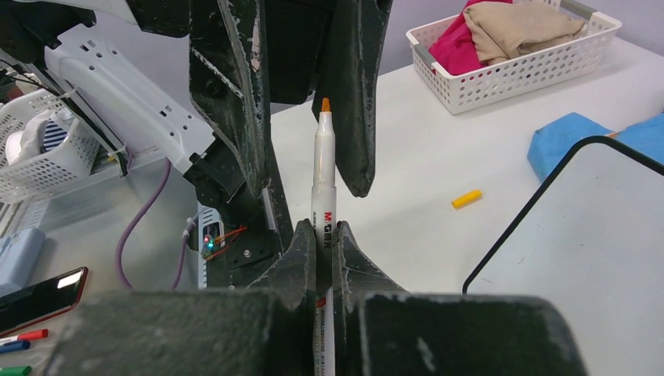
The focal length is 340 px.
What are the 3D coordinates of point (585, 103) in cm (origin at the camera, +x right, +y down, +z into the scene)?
(41.9, -14.2, 55.1)

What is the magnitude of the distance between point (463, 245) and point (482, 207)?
6.9 cm

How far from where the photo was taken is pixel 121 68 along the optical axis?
1.313 feet

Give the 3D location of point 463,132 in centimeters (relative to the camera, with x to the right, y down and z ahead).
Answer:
(22.6, -9.5, 57.0)

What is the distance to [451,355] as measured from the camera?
0.098ft

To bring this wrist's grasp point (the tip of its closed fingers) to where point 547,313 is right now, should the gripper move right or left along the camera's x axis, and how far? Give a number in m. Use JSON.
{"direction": "right", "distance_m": 0.023}

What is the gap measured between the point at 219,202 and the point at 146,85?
6.82 inches

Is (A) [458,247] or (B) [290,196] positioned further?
(B) [290,196]

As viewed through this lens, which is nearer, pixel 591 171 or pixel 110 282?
pixel 591 171

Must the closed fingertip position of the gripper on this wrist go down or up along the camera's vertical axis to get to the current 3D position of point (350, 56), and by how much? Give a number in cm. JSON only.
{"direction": "up", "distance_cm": 7.0}

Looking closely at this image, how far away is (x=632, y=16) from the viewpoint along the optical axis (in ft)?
2.032

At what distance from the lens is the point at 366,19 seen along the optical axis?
13.3 centimetres

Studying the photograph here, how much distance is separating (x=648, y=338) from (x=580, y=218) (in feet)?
0.295

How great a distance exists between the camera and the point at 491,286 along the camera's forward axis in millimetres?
338

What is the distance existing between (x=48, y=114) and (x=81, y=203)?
21.7 centimetres

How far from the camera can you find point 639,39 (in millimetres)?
620

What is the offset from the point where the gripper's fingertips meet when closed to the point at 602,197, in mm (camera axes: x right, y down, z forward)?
(209, -11, 106)

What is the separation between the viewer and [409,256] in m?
0.441

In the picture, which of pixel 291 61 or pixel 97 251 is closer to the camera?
pixel 291 61

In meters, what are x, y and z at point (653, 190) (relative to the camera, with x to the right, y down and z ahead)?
(0.223, 0.001, 0.231)

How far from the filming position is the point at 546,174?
1.483 ft

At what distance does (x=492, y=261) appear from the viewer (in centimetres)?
33.8

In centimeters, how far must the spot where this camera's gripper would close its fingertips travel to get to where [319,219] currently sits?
2.0

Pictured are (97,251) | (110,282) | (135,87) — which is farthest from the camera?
(97,251)

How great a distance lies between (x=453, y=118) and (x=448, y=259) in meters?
0.284

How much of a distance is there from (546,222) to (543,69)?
397mm

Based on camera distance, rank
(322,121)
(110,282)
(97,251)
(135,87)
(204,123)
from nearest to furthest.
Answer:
1. (322,121)
2. (135,87)
3. (204,123)
4. (110,282)
5. (97,251)
